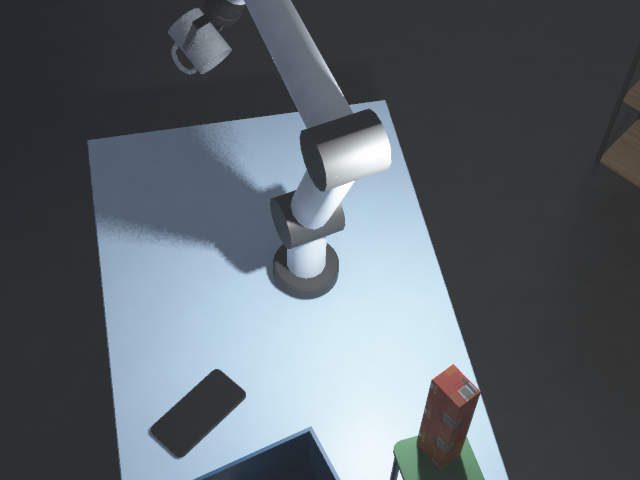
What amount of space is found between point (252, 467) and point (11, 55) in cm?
191.6

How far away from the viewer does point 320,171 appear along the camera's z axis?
1431 millimetres

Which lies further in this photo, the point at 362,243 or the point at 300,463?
the point at 362,243

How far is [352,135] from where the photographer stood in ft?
4.657

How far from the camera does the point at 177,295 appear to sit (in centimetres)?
187.7

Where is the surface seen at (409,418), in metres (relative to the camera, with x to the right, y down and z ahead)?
(0.151, 0.301, 1.747)

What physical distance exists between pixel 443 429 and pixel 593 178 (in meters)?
1.715

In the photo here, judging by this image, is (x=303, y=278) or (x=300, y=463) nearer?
(x=300, y=463)

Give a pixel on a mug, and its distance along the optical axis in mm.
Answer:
[202,45], 2036 mm

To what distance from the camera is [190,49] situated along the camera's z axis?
204.5 cm

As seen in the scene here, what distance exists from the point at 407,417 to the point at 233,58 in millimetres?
1645

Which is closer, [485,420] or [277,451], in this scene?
[277,451]

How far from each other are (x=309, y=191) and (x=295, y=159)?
499mm

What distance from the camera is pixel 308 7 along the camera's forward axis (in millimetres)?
3238

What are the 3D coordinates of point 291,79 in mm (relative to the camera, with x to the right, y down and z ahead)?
(-43, -242, 1559)

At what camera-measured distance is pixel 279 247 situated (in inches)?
75.01

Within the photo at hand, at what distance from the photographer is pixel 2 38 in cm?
312.5

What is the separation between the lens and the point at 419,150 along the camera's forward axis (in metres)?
2.910
